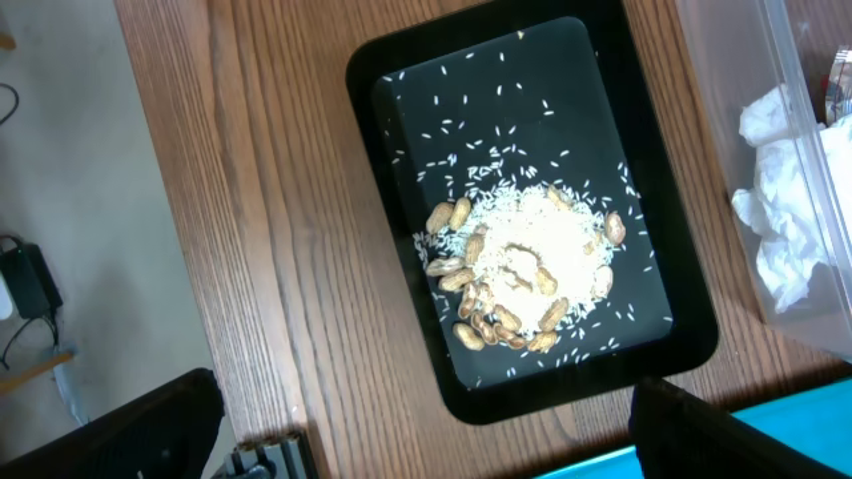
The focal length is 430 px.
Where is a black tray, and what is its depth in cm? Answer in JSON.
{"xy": [573, 61], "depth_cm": 31.7}
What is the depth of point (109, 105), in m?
1.157
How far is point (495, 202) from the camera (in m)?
0.320
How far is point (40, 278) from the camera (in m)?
1.186
